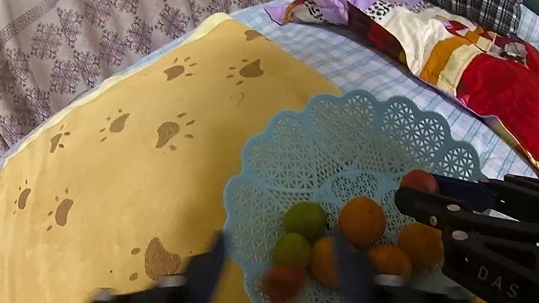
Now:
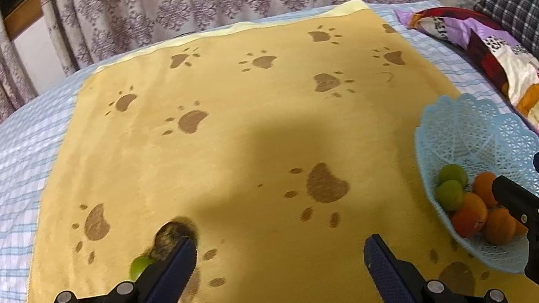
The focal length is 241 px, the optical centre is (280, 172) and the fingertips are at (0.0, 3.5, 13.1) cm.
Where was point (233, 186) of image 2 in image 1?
[92, 276]
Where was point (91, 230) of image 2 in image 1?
out of view
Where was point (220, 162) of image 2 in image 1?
[82, 252]
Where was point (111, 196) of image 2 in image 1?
[27, 295]
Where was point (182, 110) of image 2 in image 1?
[57, 200]
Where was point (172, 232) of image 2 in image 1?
out of view
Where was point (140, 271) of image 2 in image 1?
out of view
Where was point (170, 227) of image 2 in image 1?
out of view
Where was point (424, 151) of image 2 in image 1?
[258, 196]
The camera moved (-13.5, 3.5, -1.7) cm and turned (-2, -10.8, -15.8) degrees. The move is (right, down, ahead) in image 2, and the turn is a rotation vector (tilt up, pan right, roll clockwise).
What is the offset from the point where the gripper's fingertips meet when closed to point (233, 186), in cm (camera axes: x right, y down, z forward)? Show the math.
Match in image 1: (92, 276)
Lens distortion: too large to triangulate
Estimated depth ≈ 23.4 cm
Right of the camera = (x - centre x) × depth / focal length = (233 - 280) × 23.4 / 241 = -4.6 cm
Down from the camera = (y - centre y) × depth / focal length = (186 - 172) × 23.4 / 241 = 1.4 cm
From the fingertips = (right, down, depth) - fingertips = (-4.6, 1.4, 23.4) - (0.0, 3.5, 13.1) = (-4.6, -2.1, 10.3) cm
Between the fingers? no
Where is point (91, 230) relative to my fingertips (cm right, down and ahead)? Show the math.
Match in image 1: out of view, so can't triangulate
Estimated depth ≈ 19.7 cm
Right of the camera ≈ -20.5 cm
Down from the camera ≈ 6.3 cm
From the fingertips = (right, down, depth) - fingertips = (-20.5, 6.3, 19.7) - (0.0, 3.5, 13.1) = (-20.5, 2.8, 6.6) cm
Between the fingers? no
